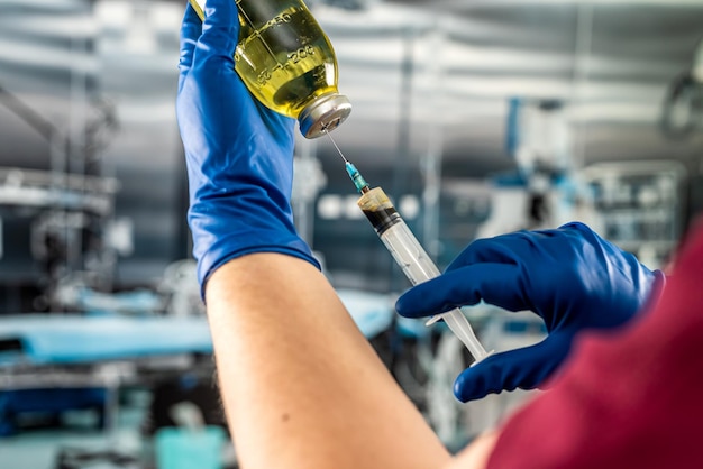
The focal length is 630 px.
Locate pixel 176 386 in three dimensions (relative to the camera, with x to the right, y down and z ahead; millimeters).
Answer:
(-877, 764, 3176)

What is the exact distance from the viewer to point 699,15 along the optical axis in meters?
4.18

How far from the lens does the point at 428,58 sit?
4008 millimetres

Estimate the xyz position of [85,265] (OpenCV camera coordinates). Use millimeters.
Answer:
(-1401, 163, 3336)

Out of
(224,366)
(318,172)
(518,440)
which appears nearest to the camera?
(518,440)

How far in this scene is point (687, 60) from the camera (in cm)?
414

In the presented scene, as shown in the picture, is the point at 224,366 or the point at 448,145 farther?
the point at 448,145

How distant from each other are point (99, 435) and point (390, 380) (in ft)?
10.2

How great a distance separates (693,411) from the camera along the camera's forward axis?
0.24m

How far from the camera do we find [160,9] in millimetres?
3387

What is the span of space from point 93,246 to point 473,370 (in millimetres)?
3037

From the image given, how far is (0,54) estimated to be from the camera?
3.18 metres

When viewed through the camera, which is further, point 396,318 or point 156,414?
point 396,318

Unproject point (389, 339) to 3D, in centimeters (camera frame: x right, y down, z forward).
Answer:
(22, 62, 376)

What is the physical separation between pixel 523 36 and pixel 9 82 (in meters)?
3.04

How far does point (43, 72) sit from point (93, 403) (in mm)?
1754

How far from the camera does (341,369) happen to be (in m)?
0.65

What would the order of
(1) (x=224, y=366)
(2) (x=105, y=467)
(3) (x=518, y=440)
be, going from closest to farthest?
(3) (x=518, y=440) → (1) (x=224, y=366) → (2) (x=105, y=467)

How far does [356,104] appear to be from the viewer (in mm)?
3828

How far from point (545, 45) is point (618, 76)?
52 centimetres

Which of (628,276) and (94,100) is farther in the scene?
(94,100)

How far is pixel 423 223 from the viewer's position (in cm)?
403

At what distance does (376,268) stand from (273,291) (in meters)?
3.37
